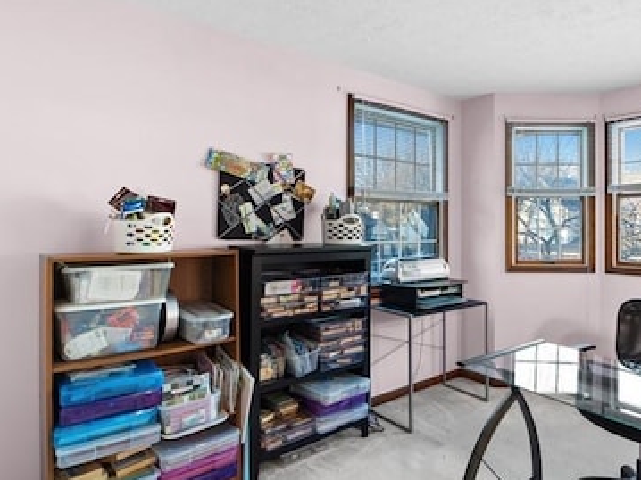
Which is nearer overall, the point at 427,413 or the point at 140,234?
the point at 140,234

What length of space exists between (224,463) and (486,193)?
264cm

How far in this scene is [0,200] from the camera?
7.36 ft

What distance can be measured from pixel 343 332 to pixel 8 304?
1.59 meters

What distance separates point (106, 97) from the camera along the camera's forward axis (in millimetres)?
2446

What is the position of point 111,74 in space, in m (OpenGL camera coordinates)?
(-0.96, 0.80, -2.46)

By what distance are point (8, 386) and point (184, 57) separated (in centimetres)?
172

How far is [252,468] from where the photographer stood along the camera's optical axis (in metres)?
2.53

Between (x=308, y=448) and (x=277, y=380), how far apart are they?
19.5 inches

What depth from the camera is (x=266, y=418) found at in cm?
269

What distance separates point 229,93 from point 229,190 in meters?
0.55

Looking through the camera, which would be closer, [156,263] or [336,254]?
[156,263]

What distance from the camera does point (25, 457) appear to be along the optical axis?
2.37m

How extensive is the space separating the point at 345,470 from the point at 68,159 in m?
2.06

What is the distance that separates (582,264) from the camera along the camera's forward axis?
11.5ft

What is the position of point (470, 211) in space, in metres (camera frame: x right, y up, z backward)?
(1.29, 0.24, -3.79)

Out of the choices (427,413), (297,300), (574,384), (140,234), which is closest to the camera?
(574,384)

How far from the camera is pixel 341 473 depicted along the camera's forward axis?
101 inches

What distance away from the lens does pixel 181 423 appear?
231 cm

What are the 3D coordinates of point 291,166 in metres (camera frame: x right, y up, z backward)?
(-0.15, 0.46, -2.99)

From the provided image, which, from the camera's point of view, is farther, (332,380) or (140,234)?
(332,380)

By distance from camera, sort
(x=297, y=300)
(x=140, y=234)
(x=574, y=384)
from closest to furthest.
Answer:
(x=574, y=384)
(x=140, y=234)
(x=297, y=300)

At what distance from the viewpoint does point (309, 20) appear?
2.50 meters
